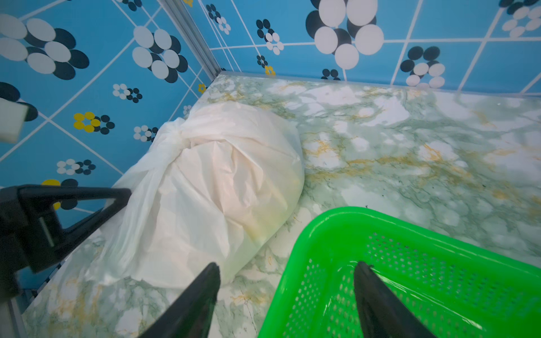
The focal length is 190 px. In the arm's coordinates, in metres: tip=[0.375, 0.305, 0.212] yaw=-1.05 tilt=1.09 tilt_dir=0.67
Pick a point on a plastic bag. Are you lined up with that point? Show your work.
Plastic bag: at (215, 182)
Going straight down, the gripper lands at: (322, 289)
Error right in the picture: about -0.111 m
Error up in the picture: about 0.106 m
Picture right, in the arm's axes = (cos(yaw), sin(yaw)) = (cos(-1.05), sin(-1.05)) = (0.498, -0.867)
Picture up, in the arm's axes = (-sin(yaw), cos(yaw)) = (0.867, 0.498)
Move = error right * picture right + error up * picture up = -0.111 * (0.498, -0.867) + 0.106 * (0.867, 0.498) = (0.037, 0.149) m
Target = tip + move = (0.375, 0.305) + (0.037, 0.149) = (0.412, 0.454) m
Distance to move = sqrt(0.037^2 + 0.149^2) = 0.154 m
Lined up (within 0.02 m)? 0.154 >= 0.02, so no
